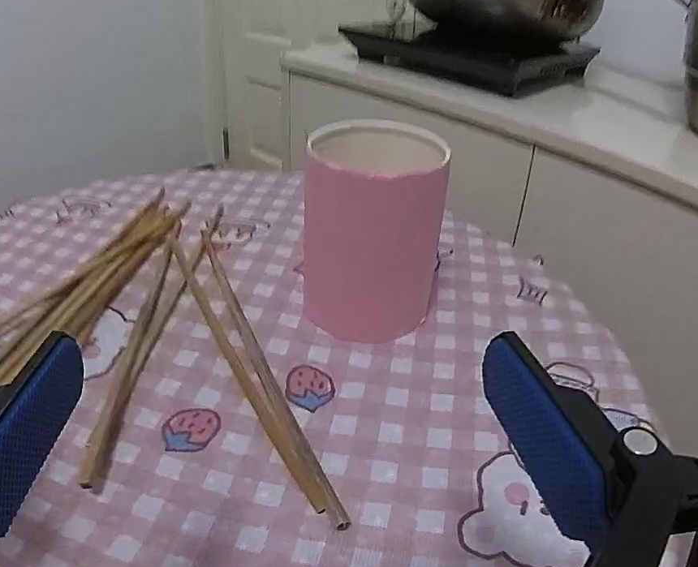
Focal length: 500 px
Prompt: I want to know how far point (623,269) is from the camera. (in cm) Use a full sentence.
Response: Point (623,269) appears at a camera distance of 44.0 centimeters.

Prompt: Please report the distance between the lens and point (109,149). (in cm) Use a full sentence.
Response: The range from the camera to point (109,149) is 155.4 centimeters.

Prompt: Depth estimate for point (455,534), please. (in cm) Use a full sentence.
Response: The z-distance from the camera to point (455,534) is 19.8 centimeters.

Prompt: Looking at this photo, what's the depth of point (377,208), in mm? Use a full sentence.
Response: The camera is separated from point (377,208) by 247 millimeters.

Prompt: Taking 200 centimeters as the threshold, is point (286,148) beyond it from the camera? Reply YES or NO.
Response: NO

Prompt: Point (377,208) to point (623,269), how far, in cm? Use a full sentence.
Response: In the real scene, point (377,208) and point (623,269) are separated by 32.2 centimeters, point to point.

